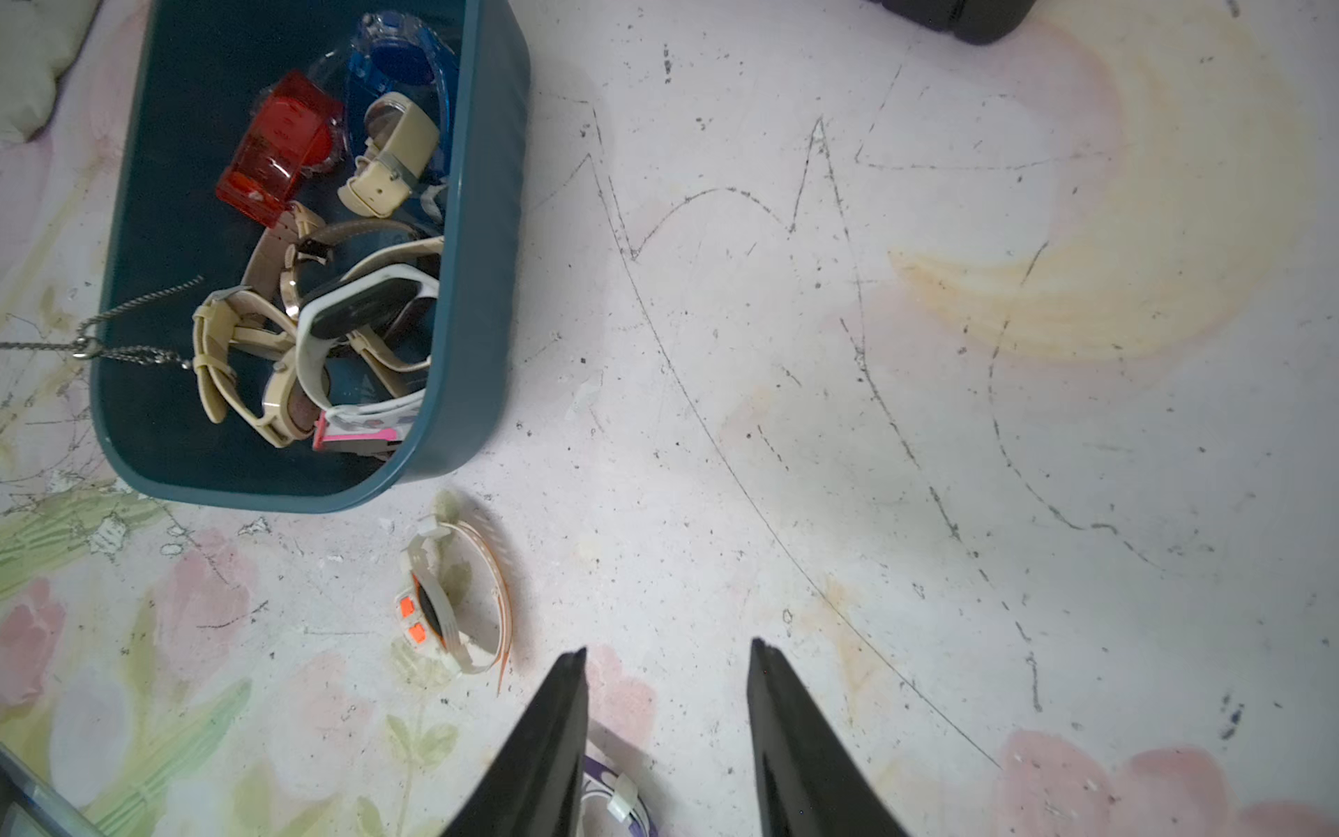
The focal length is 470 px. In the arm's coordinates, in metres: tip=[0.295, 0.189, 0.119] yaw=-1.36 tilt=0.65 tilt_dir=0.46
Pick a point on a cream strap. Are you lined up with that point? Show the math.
Cream strap: pixel (434, 530)
Spot straight below the gripper: (710, 582)
Gap right in the image ≈ -0.121 m
Gap up in the image ≈ 0.018 m
Image right, in the arm's axes = (cos(yaw), sin(yaw)) = (cos(-1.36), sin(-1.36)) = (0.209, -0.978)
Image up, in the arm's axes = (-sin(yaw), cos(yaw)) = (0.978, 0.209)
Move = gap right × image right + gap up × image up = -0.121 × (0.209, -0.978) + 0.018 × (0.978, 0.209) = (-0.008, 0.122) m
Target = tip + move = (0.295, 0.189) + (-0.008, 0.122) = (0.287, 0.311) m
Distance to move = √((-0.008)² + 0.122²) = 0.122 m
Lined up (within 0.02 m)? 0.122 ≥ 0.02, so no
